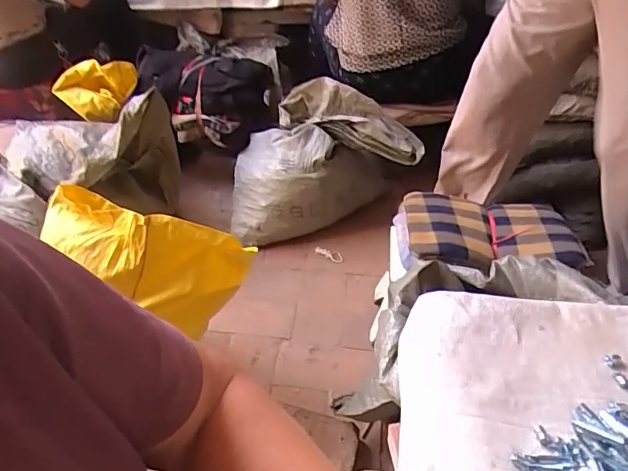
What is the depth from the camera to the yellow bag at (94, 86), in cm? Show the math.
Opposite edges: (51, 88), (135, 88)
Actual span parallel to the image plane ≈ 21.6 cm
Span in pixels = 135 - 51 = 84 px
Focal length ≈ 480 px
Distance from the camera = focal length · actual span / span in pixels = 480 · 21.6 / 84 = 123.4 cm
